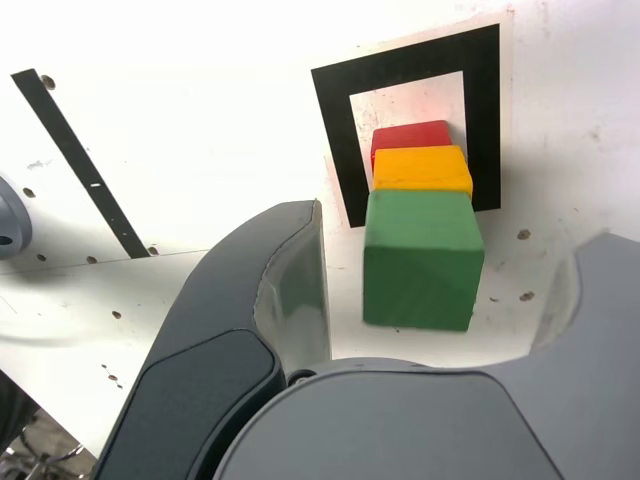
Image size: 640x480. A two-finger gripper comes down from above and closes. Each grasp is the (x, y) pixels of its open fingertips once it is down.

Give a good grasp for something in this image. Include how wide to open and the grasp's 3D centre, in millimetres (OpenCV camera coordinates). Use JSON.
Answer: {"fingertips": [[339, 240], [496, 245]], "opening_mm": 64, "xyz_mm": [41, 1, 163]}

